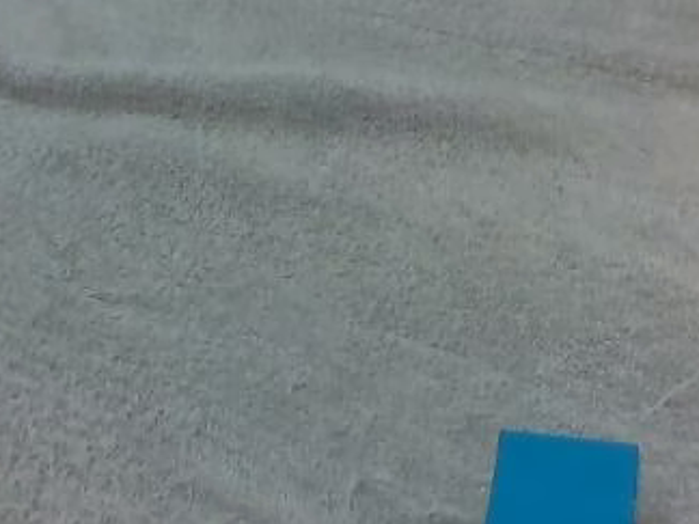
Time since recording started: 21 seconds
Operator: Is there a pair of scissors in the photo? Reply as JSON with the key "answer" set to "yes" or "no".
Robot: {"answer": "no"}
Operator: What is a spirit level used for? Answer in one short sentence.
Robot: It is used to check whether a surface is level or upright.
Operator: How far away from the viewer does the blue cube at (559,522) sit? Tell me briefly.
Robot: Estimated at 354 millimeters.
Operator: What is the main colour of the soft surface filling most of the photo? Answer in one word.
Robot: Grey
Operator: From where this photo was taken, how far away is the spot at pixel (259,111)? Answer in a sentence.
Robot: I'd say 536 millimeters.
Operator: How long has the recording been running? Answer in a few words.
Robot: 21 seconds
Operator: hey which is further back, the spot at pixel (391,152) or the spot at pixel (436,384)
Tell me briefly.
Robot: Farther: the spot at pixel (391,152)
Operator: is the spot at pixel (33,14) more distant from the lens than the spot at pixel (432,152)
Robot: yes
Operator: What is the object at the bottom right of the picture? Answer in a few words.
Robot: A plain blue square-shaped object
